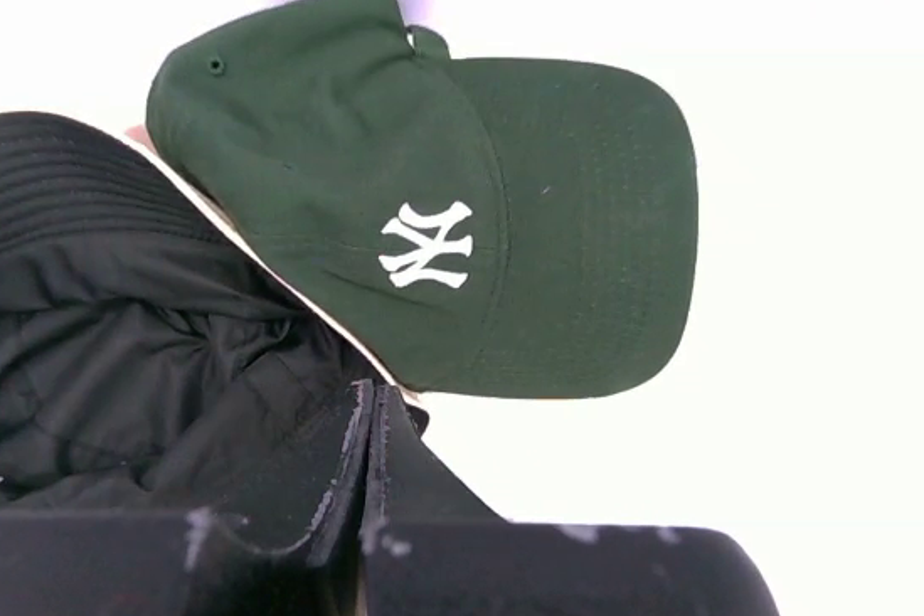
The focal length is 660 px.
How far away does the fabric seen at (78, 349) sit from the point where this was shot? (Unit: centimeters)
Close to 33.3 cm.
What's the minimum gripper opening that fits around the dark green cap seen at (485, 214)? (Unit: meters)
Probably around 0.132 m.
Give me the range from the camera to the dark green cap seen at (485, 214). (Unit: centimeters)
Approximately 25.5 cm.
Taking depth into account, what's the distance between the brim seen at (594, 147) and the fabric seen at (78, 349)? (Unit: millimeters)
It's about 263 mm.
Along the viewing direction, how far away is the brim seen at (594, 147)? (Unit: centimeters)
Estimated at 25.1 cm.
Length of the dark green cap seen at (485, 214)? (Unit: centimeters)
Maybe 22.0 cm.
